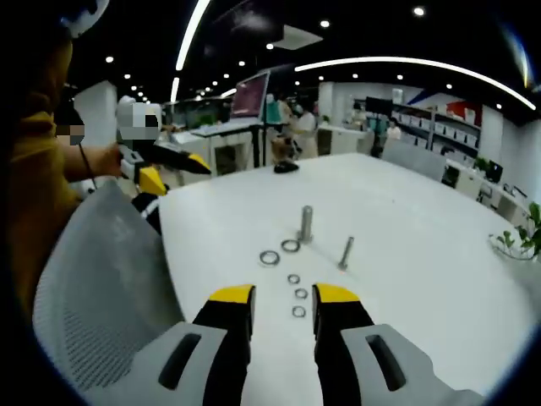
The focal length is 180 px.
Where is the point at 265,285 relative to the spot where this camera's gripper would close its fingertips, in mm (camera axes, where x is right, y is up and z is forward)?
(-19, -51, 111)

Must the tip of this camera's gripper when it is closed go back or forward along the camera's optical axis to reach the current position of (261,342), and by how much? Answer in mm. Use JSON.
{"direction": "forward", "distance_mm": 34}

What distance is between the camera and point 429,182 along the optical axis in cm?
69.3

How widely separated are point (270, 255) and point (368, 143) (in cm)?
346.6

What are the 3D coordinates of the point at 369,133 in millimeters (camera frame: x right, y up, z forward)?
(1785, 1399, 2901)

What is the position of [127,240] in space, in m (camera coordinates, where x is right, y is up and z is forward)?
(-0.237, -0.055, 0.207)

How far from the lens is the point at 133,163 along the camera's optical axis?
0.612 feet

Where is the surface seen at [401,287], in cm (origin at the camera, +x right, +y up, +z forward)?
(19.7, -12.8, 21.2)

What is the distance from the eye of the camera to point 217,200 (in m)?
0.468

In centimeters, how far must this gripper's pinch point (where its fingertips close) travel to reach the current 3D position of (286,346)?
10.0

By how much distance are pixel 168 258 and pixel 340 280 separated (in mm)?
291

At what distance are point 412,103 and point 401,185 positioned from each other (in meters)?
4.335

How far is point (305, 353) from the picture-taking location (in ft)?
0.478

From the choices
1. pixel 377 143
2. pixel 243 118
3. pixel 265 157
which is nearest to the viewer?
pixel 243 118

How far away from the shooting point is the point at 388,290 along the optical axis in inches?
8.30

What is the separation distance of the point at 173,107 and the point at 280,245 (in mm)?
5396

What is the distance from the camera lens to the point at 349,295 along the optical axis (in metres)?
0.085

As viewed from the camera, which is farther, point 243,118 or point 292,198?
point 243,118

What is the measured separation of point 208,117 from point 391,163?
335.7cm

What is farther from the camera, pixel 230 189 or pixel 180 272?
pixel 230 189

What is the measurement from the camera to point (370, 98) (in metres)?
2.637

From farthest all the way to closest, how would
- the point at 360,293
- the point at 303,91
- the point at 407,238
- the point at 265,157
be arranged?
the point at 303,91
the point at 265,157
the point at 407,238
the point at 360,293

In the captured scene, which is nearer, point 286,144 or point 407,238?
point 407,238

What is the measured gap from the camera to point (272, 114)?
6.369 ft

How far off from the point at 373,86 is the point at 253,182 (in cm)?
490.9

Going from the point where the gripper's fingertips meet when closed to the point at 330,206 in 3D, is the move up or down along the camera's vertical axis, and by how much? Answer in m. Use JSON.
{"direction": "up", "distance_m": 0.060}

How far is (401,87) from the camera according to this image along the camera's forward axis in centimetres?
289.1
